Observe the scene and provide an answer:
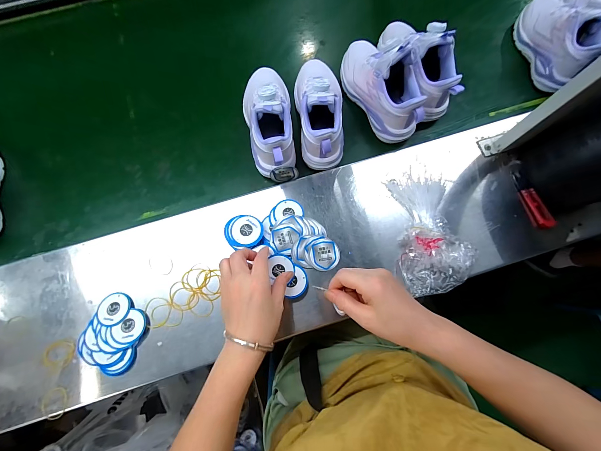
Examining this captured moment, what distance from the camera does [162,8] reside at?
591 mm

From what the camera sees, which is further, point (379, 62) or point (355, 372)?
point (379, 62)

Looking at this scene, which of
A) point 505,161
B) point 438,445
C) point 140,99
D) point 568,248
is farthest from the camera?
point 568,248

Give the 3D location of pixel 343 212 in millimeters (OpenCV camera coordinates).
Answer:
(72, -22, 435)

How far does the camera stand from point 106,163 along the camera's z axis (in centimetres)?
49.4

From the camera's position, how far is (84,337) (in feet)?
1.27

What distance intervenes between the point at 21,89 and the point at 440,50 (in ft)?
2.70

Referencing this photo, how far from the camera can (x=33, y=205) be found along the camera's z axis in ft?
1.60

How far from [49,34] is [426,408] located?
0.95 meters

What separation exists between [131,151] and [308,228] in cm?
37.6

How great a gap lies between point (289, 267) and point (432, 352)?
0.21m

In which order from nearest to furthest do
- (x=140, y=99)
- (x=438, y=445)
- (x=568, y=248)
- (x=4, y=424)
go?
(x=438, y=445), (x=4, y=424), (x=140, y=99), (x=568, y=248)

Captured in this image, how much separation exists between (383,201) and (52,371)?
0.56m

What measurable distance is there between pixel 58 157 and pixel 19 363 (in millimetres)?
352

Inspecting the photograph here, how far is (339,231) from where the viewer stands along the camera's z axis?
1.398 feet

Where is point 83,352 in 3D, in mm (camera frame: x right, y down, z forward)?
(-315, 184, 381)

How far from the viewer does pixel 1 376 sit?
385 millimetres

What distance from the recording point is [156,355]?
381 millimetres

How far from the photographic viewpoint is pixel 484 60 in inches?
22.21

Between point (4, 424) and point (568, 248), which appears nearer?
point (4, 424)

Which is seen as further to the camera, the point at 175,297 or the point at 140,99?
the point at 140,99

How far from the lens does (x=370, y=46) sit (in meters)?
0.48

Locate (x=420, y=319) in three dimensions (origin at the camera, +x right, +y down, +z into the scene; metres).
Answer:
(0.126, 0.098, 0.276)
